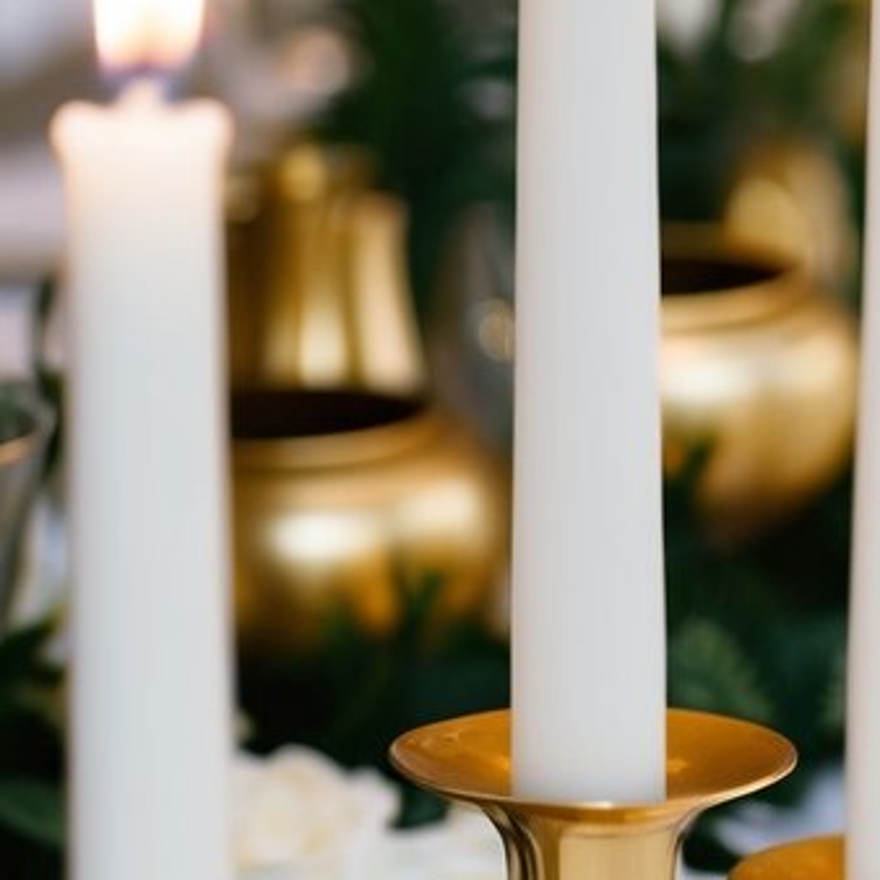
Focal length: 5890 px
Q: Guess how far the small gold pot near (751, 378) is from the lens. Answer in metres.
A: 1.25 metres
